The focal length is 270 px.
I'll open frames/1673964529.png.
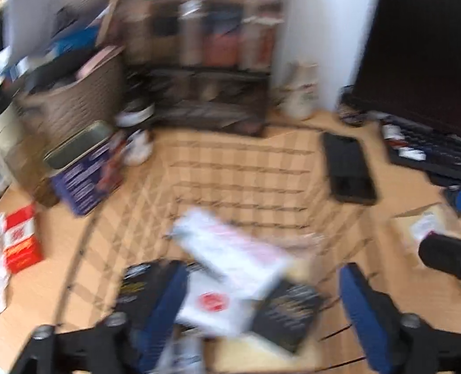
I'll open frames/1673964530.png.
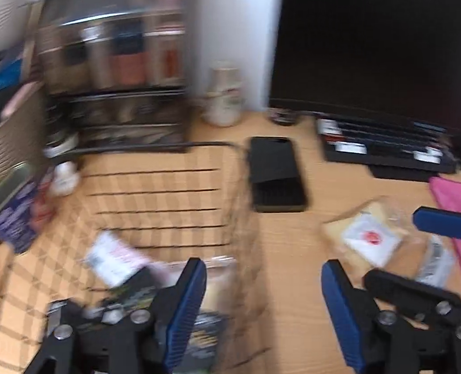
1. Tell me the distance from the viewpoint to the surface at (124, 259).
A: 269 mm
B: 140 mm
A
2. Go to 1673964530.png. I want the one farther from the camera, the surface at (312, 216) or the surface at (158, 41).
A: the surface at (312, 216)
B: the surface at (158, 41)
A
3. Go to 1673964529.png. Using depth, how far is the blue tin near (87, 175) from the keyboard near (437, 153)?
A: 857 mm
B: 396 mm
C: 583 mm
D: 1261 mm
C
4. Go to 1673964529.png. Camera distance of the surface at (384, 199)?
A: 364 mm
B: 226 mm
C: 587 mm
A
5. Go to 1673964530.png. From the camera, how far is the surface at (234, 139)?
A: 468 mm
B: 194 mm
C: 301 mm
A
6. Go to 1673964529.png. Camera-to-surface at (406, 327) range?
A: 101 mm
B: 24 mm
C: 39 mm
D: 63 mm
D
